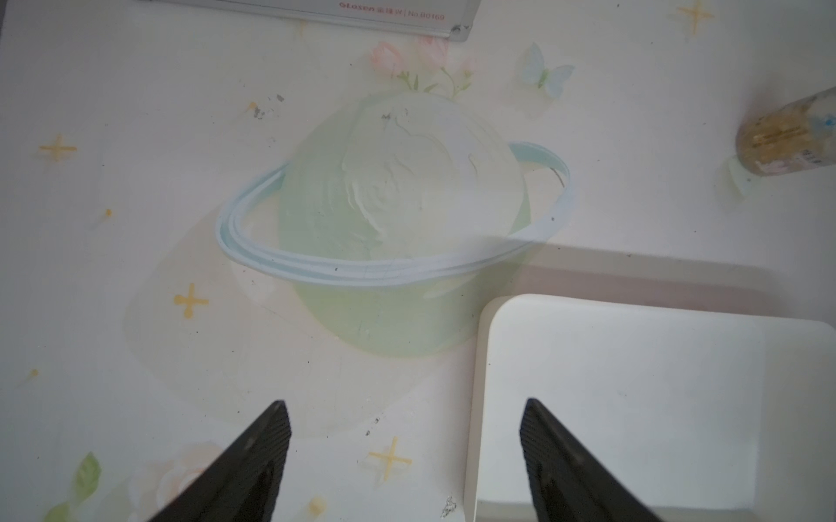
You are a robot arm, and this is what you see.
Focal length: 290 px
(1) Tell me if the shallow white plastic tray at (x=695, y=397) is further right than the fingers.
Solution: Yes
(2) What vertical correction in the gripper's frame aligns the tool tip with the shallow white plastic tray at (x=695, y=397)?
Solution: Down by 120 millimetres
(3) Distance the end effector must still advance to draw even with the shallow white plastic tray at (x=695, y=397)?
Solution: 101 millimetres
